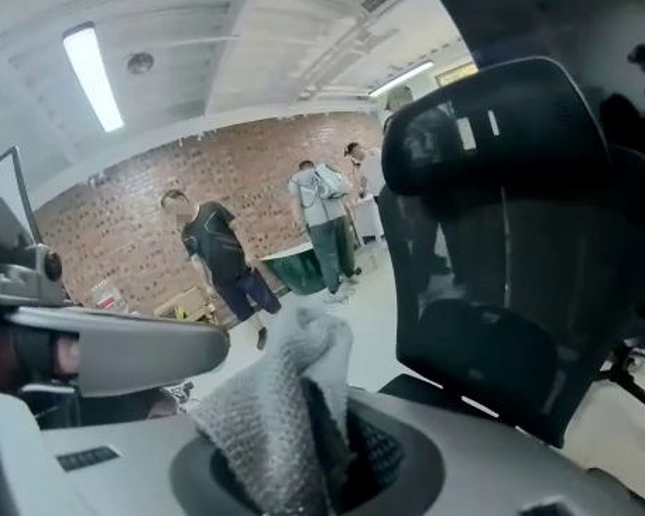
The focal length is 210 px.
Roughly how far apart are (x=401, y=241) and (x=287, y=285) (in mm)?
2524

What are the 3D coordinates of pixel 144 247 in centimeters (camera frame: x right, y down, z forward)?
(-207.6, -17.9, 205.2)

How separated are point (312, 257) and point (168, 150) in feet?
7.699

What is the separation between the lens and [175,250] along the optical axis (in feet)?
7.395

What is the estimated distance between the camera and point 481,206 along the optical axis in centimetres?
31.4

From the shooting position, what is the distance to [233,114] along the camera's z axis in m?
2.715

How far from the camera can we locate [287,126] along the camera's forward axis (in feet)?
10.475

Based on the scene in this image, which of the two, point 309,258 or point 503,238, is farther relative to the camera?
point 309,258

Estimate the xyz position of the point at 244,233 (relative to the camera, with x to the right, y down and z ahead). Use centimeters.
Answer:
(-103.5, -34.5, 275.6)

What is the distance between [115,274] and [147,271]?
39.6 cm

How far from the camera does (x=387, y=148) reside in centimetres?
38.6

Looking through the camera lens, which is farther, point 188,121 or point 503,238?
point 188,121

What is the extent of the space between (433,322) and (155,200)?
2959 mm

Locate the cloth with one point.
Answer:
[271, 441]

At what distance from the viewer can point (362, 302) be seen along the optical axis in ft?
7.111

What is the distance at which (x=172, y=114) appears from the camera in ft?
7.083

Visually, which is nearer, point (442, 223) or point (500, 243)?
point (500, 243)

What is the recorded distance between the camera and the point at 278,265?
2.734m
